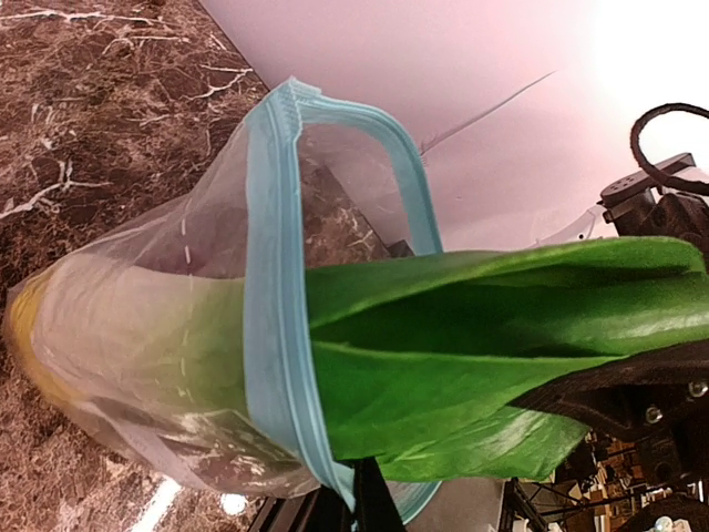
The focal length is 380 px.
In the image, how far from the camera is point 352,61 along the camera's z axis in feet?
1.888

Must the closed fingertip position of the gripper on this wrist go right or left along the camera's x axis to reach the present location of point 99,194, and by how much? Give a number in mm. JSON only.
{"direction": "left", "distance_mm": 225}

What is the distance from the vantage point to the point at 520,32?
18.21 inches

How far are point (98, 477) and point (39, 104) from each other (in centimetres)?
33.4

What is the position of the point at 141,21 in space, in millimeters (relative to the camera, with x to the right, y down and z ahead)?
(-286, -345, 402)

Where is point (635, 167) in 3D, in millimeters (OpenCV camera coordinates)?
(490, -168, 496)

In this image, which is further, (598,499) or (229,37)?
(598,499)

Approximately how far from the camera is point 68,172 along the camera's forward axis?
27.1cm

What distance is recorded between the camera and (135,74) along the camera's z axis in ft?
1.207

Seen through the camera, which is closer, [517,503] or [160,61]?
[160,61]

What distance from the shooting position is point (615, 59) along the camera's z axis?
0.423 metres

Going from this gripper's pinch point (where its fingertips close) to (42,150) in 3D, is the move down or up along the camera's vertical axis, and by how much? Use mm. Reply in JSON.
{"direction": "up", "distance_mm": 159}

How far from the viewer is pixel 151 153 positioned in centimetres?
35.3

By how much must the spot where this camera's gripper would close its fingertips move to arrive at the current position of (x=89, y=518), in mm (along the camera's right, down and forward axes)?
(-181, 121, 90)

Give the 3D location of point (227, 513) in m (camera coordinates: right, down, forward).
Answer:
(-0.099, 0.207, 0.264)

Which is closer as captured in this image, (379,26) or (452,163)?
(379,26)

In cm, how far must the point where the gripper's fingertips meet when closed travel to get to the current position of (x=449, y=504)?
52.8

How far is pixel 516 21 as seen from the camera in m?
0.455

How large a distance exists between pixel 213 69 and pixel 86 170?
287 millimetres

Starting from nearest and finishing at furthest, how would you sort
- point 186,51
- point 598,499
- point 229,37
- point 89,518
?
point 89,518 → point 186,51 → point 229,37 → point 598,499

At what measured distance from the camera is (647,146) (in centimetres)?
46.8

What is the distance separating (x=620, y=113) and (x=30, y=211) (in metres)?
0.762

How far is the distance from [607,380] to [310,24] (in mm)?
670

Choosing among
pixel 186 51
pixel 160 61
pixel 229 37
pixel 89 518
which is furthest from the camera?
pixel 229 37

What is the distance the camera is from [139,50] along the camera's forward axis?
0.383 m

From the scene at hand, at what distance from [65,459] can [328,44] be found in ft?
2.164

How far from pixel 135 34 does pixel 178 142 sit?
0.189 meters
